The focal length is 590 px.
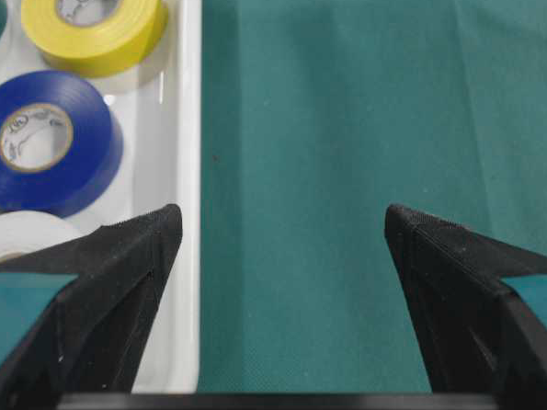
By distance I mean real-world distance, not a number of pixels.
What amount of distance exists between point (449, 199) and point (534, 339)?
0.197 metres

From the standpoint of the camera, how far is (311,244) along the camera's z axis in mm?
273

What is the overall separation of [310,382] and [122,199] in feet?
0.404

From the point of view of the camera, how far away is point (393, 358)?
25.4cm

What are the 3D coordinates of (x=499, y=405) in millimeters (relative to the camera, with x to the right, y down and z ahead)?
(33, 29, 85)

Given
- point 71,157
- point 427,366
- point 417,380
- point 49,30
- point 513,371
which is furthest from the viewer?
point 49,30

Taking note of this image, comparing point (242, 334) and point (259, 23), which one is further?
point (259, 23)

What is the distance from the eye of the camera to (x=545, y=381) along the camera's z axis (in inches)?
3.34

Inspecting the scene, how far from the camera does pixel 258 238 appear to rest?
10.82 inches

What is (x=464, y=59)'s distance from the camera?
0.301 m

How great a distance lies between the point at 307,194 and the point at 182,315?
91mm

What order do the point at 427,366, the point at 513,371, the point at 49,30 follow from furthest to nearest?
1. the point at 49,30
2. the point at 427,366
3. the point at 513,371

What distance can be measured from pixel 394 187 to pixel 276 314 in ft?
0.270

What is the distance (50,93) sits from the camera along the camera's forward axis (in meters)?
0.283

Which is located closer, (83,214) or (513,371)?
(513,371)

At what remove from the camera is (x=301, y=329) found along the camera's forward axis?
0.852 feet

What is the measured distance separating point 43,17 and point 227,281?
0.168 m

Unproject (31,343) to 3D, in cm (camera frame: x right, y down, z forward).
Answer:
(-3.8, 2.2, 9.2)

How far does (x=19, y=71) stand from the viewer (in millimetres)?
312

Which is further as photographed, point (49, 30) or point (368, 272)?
point (49, 30)

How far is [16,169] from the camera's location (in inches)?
10.67

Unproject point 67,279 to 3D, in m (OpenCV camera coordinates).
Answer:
(-0.037, 0.013, 0.105)

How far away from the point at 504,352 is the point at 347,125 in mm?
214
